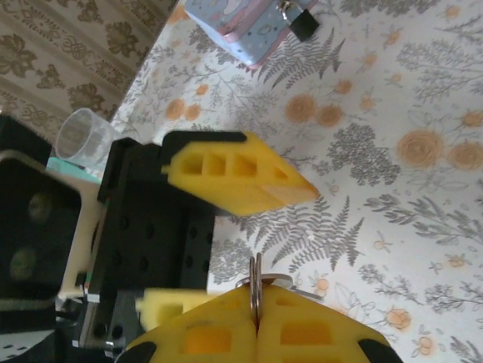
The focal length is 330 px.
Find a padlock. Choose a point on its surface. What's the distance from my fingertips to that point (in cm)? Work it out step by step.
Where the fingertips would meet: at (256, 304), depth: about 9.3 cm
Padlock: at (304, 26), depth: about 42.3 cm
Forward = object depth - fingertip depth = 42.3 - 9.3 = 33.0 cm
Right of the fingertips: about 6.7 cm
Down from the fingertips: about -23.6 cm
Distance = sqrt(forward^2 + right^2 + down^2) = sqrt(33.0^2 + 6.7^2 + (-23.6)^2) = 41.1 cm
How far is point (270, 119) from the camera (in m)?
0.422
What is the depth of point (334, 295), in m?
0.316
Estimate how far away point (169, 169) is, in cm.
14.1
